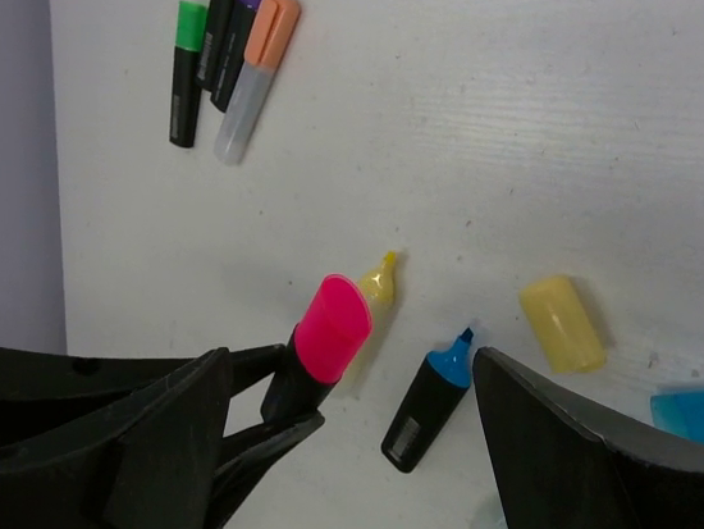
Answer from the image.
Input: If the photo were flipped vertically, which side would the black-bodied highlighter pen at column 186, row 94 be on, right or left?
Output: left
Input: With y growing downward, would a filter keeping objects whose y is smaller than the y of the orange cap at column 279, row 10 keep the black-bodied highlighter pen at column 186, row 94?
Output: no
